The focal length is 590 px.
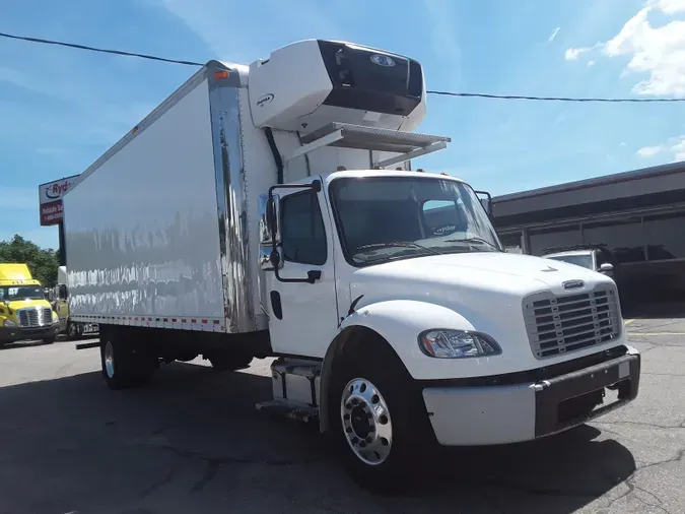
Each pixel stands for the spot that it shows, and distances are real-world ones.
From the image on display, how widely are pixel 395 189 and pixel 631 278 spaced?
1599 cm

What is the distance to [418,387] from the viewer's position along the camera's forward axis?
12.3 feet

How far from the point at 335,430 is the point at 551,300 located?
1.84 meters

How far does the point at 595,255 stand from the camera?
1533cm

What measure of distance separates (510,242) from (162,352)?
1617cm

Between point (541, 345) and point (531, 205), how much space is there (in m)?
17.5

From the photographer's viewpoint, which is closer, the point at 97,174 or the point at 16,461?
the point at 16,461

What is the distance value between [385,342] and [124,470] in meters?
2.79

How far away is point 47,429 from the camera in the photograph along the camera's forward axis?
22.6ft

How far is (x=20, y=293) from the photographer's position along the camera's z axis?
71.2 ft

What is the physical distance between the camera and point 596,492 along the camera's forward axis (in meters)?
3.85

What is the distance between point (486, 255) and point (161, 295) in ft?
13.8

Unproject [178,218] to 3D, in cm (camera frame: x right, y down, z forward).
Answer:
(-187, -43, 665)

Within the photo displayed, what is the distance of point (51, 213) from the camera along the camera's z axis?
44062mm

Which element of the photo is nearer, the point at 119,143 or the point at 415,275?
the point at 415,275

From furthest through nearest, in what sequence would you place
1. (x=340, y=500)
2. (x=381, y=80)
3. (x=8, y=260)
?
(x=8, y=260) → (x=381, y=80) → (x=340, y=500)

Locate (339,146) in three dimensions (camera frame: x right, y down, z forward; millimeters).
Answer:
(-31, -1122, 5973)

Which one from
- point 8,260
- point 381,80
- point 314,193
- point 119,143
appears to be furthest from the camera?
point 8,260

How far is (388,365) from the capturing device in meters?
3.96

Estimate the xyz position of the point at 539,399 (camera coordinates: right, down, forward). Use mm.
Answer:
(1182, 856, 3518)

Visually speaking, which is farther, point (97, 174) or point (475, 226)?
point (97, 174)

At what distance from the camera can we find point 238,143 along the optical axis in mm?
5641

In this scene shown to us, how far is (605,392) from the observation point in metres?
4.19
